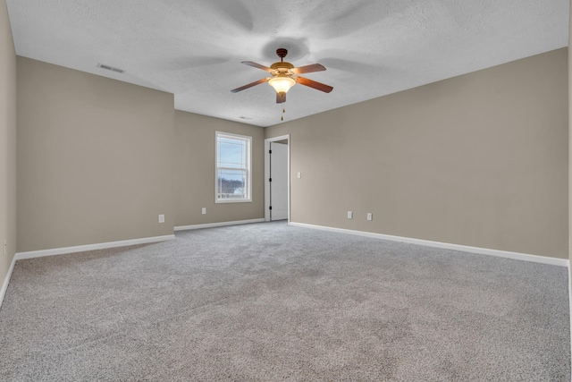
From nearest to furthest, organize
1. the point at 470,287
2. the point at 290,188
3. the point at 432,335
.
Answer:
1. the point at 432,335
2. the point at 470,287
3. the point at 290,188

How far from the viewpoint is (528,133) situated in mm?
3436

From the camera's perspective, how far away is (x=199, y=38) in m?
3.02

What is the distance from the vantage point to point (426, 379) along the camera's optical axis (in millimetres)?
1320

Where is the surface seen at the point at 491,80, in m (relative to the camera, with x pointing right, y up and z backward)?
(2.66, 1.43, -3.72)

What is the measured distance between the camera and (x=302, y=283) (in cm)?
264

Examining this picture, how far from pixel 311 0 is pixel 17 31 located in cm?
300

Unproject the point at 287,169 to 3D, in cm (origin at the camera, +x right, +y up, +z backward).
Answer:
(4, 58, -773)

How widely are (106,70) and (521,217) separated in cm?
563

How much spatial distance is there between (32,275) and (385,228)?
15.3 feet

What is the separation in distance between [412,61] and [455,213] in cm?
215

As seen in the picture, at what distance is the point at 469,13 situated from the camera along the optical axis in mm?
2592

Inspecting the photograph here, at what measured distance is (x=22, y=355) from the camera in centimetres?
149

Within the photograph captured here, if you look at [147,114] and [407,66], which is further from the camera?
[147,114]

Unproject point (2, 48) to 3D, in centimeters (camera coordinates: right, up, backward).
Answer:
(-224, 112, -226)

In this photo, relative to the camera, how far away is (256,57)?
3.49 meters

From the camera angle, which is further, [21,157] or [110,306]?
[21,157]

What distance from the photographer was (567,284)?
2555mm

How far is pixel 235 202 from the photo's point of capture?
674cm

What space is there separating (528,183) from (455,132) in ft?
3.56

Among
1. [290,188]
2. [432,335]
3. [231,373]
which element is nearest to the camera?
[231,373]

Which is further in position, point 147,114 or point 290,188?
point 290,188

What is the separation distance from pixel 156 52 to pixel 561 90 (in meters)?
4.64
